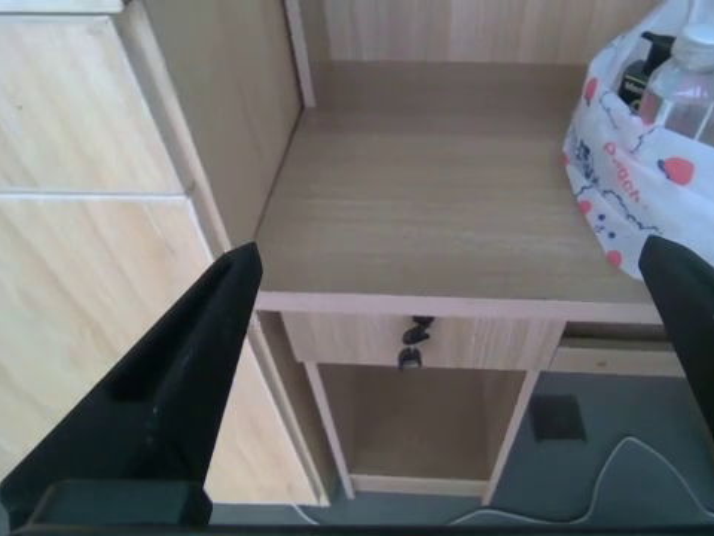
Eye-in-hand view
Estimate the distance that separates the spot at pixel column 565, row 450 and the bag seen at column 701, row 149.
Around 80.0 centimeters.
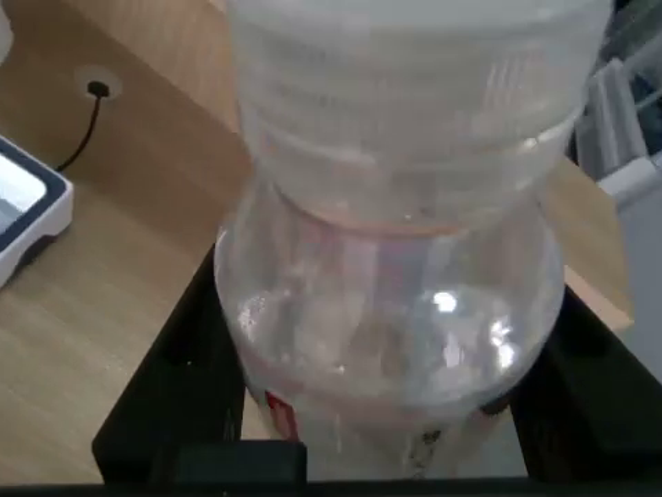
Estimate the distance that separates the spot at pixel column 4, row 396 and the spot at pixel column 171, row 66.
Around 39.9 centimeters.
